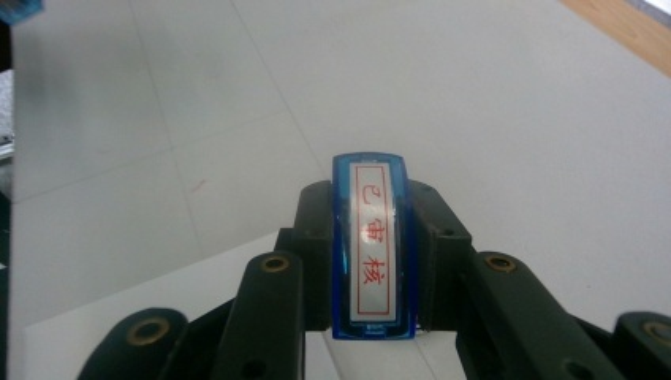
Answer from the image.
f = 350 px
the point at (621, 298) rearward offset from the blue stamp at (374, 246)	11.3 cm
the point at (394, 110) rearward offset from the point at (391, 334)	18.7 cm
the point at (534, 108) rearward offset from the point at (530, 208)	4.5 cm
the point at (62, 91) rearward offset from the point at (595, 162)	3.7 cm
distance from the blue stamp at (374, 246) to the point at (595, 162)	24.3 cm
